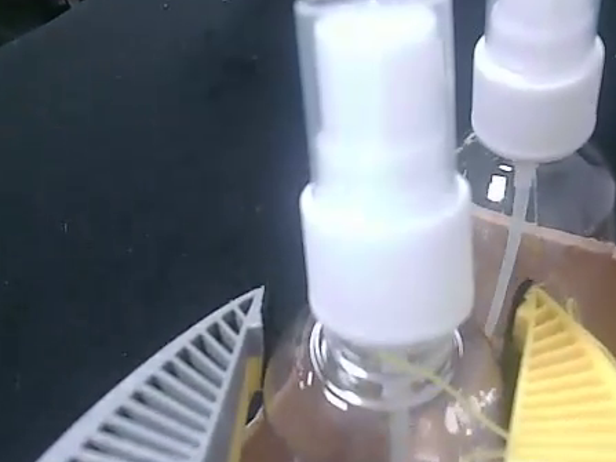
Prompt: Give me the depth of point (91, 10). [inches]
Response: 18.2 in

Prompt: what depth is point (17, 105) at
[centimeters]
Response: 37.6 cm

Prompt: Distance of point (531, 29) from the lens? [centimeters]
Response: 9.5 cm

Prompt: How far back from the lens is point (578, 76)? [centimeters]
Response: 10.0 cm

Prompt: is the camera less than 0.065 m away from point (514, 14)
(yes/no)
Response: no

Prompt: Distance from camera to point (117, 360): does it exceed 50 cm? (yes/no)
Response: no

